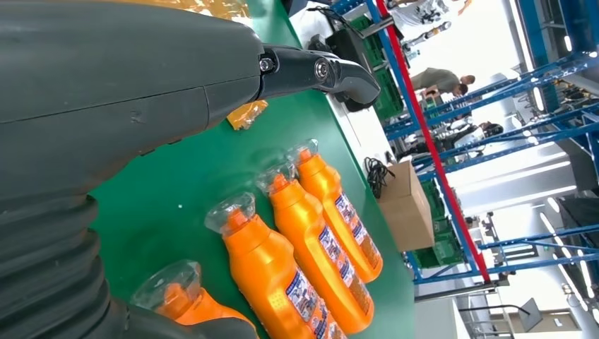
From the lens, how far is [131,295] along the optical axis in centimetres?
26.9
